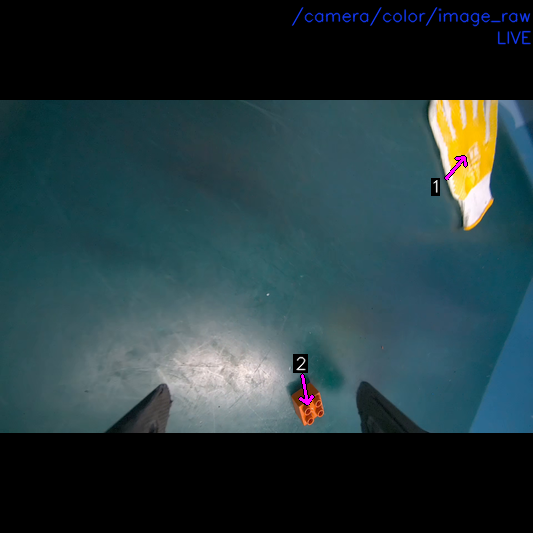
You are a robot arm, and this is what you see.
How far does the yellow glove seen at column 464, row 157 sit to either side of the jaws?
right by 28.7 cm
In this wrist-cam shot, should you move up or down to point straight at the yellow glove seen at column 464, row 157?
up
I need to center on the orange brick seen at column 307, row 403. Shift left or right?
right
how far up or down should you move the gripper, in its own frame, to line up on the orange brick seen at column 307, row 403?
down by 14.7 cm
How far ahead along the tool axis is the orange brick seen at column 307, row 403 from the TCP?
7.6 cm
